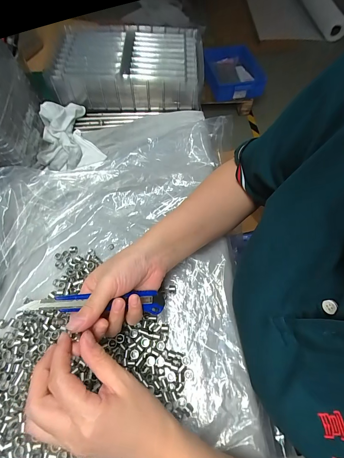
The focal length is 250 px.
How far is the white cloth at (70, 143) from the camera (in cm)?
44.2
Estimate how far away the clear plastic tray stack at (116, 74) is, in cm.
51.4
